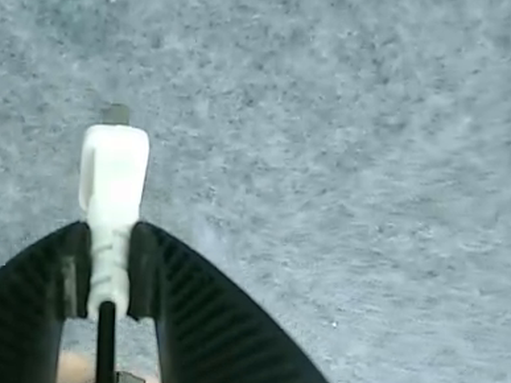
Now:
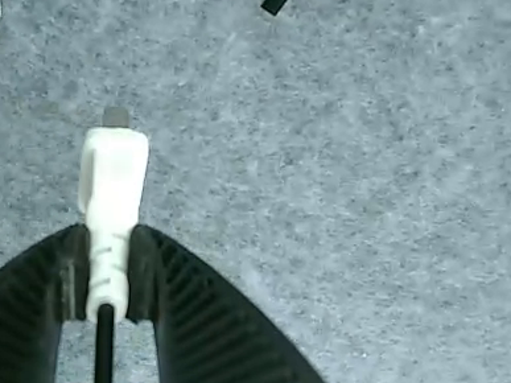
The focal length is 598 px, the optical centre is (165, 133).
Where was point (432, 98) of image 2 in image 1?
[428, 32]
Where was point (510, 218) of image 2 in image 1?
out of view
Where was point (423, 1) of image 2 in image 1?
out of view
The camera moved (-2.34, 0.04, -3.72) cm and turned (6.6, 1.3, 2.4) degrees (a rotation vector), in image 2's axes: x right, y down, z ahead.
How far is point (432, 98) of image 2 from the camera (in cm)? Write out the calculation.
In image 1: (428, 32)
Lens distortion: small
Corrected for the turn = (428, 32) rotated by (-6.6, -1.3, -2.4) degrees = (406, 92)
Parallax in x = 406 − 432 = -26 px
Pixels from centre = 406 − 165 = 241 px
Depth = (focal length × move right − pixels from centre × move ahead) / parallax = (598 × (-2.34) − 241 × (-3.72)) / (-26) = (-1399.32 − (-896.52)) / (-26) = -502.8 / (-26) = 19.3 cm
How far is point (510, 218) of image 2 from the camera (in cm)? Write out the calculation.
In image 1: out of view, so can't triangulate
Estimated depth ≈ 22.2 cm
